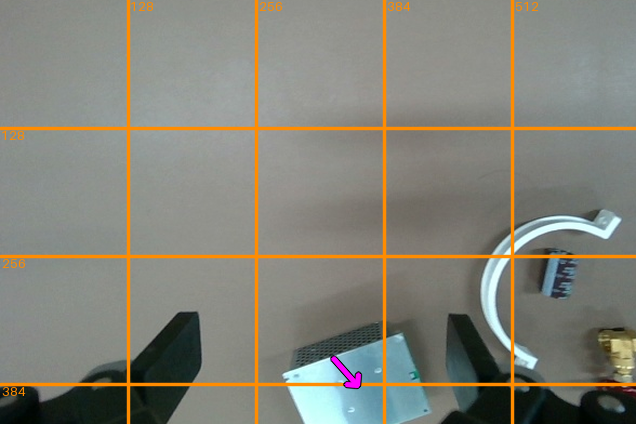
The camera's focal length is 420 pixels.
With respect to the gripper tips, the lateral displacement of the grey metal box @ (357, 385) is 0.018 m right.
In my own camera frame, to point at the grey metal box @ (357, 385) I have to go down.
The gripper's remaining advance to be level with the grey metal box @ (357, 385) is 0.252 m.
